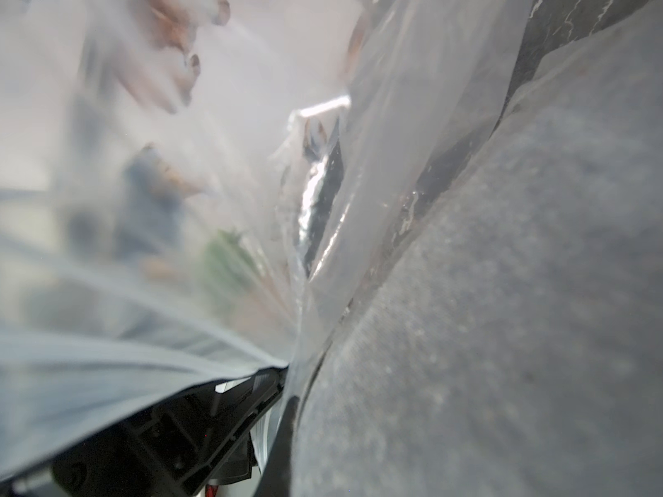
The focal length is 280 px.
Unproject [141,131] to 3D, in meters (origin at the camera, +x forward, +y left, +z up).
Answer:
(0.537, 0.384, 0.221)

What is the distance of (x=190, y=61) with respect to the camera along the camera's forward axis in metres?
0.547

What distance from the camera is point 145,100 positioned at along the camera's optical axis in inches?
20.78

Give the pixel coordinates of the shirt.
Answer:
(529, 301)

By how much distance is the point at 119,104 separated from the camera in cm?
50.9

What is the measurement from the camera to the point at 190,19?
531 millimetres

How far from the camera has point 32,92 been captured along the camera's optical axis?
436mm

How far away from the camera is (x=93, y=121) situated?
19.31 inches

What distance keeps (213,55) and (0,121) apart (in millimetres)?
377

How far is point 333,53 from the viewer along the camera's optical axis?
0.670 m

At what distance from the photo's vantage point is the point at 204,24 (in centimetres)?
54.1

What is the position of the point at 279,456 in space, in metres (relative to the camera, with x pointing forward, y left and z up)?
(0.067, 0.013, -0.048)
